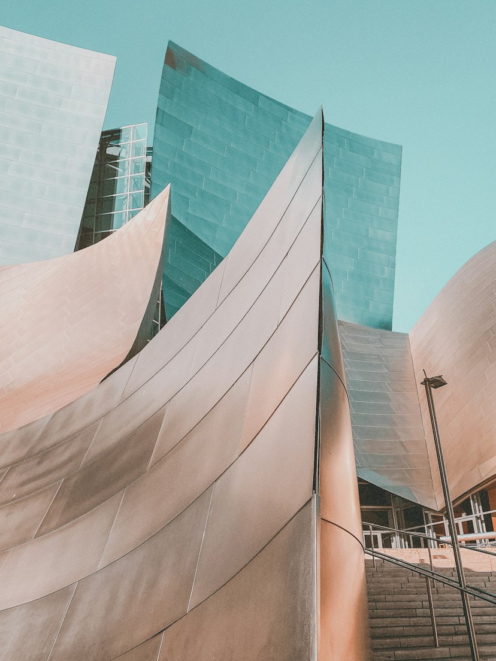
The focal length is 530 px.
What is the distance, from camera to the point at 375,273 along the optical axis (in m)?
33.7

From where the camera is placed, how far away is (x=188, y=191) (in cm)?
2775

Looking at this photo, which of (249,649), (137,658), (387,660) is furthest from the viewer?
(387,660)

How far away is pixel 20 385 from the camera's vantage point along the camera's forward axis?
29.7ft

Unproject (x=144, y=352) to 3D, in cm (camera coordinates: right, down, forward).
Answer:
(-125, 26, 640)

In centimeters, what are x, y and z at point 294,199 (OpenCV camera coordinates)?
(41, -115, 461)

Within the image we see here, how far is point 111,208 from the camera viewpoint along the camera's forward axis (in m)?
28.6

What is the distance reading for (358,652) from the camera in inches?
91.6

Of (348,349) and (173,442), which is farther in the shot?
(348,349)

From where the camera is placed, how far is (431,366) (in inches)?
852

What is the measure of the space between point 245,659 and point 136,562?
54.0 inches

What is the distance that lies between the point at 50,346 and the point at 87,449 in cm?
478

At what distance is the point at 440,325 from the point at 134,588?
2067 centimetres

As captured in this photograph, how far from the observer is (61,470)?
17.3ft

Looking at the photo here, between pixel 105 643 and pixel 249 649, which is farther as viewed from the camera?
pixel 105 643

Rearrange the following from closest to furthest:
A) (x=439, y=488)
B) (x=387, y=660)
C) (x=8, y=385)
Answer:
1. (x=387, y=660)
2. (x=8, y=385)
3. (x=439, y=488)

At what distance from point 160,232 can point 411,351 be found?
54.1ft

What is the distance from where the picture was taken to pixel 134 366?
6256 mm

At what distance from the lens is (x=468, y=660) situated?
4.68 m

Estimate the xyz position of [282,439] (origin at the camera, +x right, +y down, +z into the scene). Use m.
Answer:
(0.18, 0.58, 2.82)

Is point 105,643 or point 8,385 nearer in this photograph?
point 105,643

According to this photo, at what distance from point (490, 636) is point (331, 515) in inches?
173

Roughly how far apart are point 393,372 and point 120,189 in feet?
57.2
